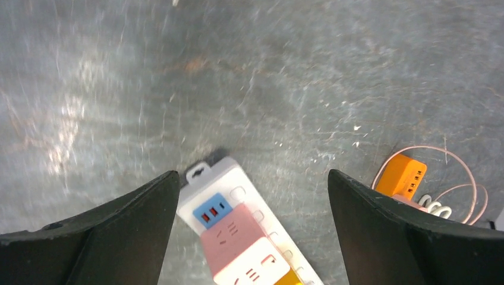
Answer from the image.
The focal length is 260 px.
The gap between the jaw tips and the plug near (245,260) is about 0.117m.
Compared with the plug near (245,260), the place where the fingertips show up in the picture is higher.
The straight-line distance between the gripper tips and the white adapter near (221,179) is 0.116m.
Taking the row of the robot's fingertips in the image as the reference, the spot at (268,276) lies below it.
